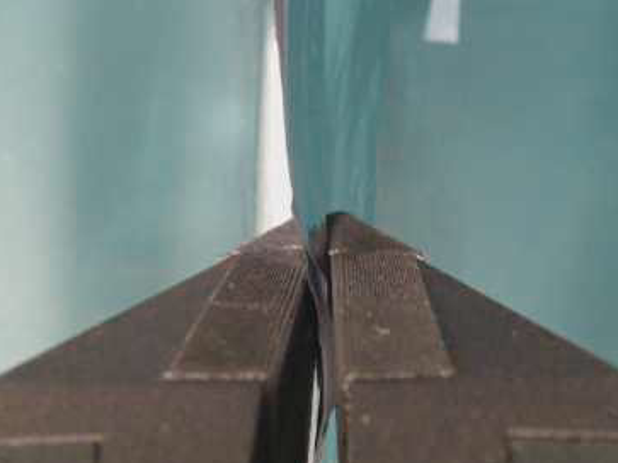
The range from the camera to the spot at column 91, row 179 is 31.7 cm.
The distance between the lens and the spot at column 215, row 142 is 31.4 cm.
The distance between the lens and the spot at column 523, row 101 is 31.4 cm.
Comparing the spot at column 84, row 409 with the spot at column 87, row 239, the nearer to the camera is the spot at column 84, row 409.
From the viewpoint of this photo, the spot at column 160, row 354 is 9.7 cm away.
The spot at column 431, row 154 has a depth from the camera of 31.9 cm.
